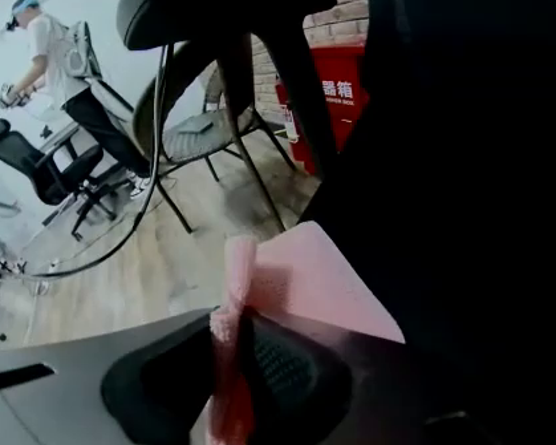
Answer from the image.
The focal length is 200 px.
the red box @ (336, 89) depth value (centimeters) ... 47.1
